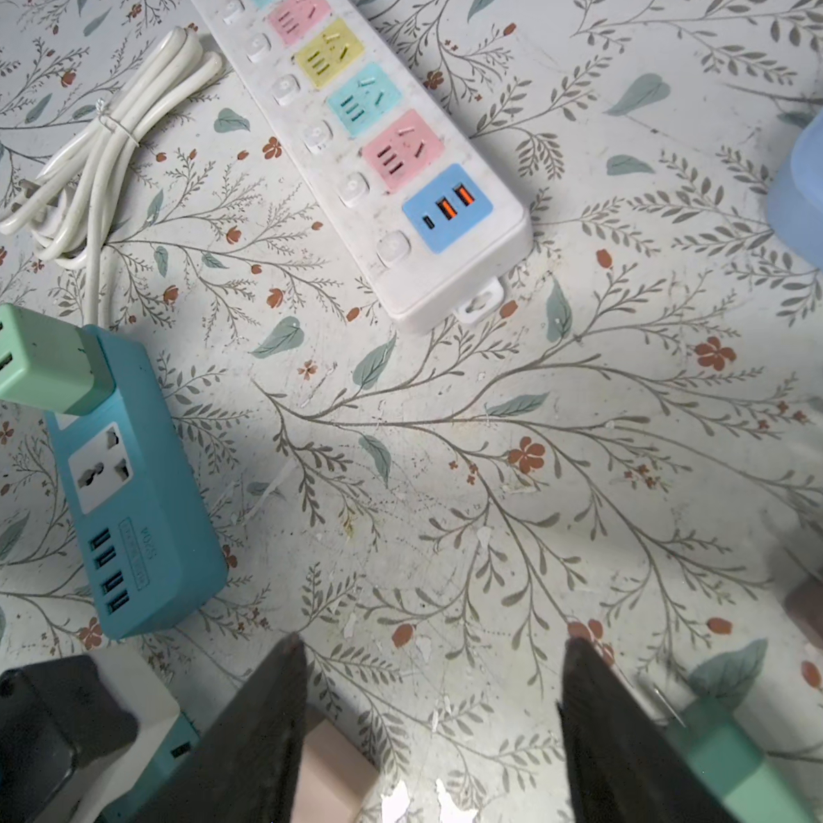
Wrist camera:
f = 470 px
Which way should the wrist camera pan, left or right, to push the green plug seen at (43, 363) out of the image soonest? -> right
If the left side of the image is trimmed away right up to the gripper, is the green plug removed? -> yes
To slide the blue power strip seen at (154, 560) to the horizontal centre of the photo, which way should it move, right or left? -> right
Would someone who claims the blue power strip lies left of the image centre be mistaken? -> no
